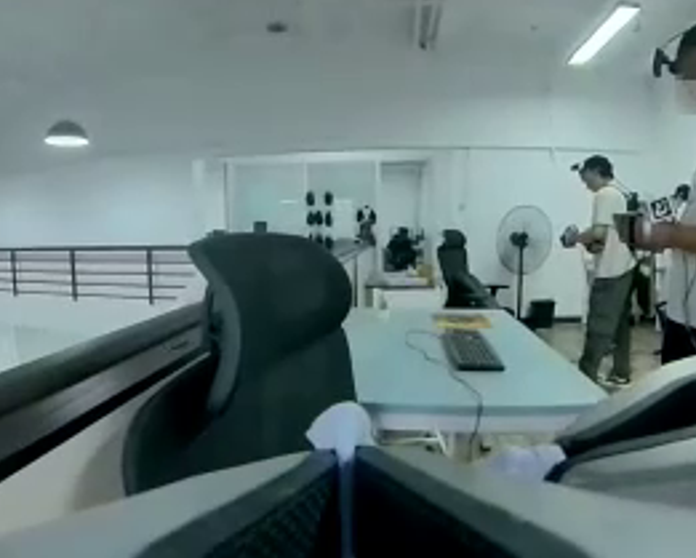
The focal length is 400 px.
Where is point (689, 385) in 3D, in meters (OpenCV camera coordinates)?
(0.126, 0.041, 0.122)

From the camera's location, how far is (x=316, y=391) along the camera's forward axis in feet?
1.94

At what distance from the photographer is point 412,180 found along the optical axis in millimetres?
5077

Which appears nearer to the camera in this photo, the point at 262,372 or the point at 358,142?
the point at 262,372

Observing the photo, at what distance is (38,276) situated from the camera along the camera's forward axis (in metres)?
4.98

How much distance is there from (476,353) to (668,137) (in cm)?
493.9

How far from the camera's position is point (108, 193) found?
4880 mm

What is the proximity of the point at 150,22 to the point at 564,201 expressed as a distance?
5.21 m

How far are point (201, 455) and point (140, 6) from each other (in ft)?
14.91

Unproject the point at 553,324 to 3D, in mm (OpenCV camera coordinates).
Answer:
(2450, 558, 4532)

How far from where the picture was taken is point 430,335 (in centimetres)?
149.5

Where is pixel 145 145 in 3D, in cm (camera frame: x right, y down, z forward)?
(-262.1, -171.5, 468.3)

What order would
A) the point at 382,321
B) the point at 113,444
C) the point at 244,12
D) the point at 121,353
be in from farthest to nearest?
the point at 244,12, the point at 382,321, the point at 121,353, the point at 113,444

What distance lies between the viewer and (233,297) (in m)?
0.35

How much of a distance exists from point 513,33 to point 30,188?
22.045 ft

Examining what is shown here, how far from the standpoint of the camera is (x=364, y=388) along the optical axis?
1016 mm

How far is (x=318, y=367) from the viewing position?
2.041ft

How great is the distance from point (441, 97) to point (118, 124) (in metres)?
4.16

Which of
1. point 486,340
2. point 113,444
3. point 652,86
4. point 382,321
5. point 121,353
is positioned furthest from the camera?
point 652,86

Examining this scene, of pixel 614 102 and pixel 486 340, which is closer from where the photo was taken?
pixel 486 340

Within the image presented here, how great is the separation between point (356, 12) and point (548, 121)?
2.59 meters

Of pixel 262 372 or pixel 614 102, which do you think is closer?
pixel 262 372

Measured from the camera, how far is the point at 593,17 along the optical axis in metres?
3.33
